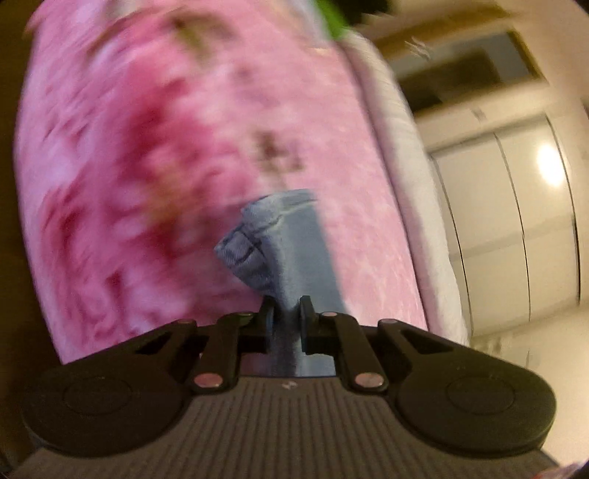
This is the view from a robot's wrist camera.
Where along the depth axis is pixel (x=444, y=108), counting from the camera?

about 189.7 centimetres

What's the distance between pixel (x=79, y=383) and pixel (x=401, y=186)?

about 100.8 centimetres

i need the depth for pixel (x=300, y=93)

about 40.3 centimetres

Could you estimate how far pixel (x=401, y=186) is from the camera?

about 92.8 centimetres

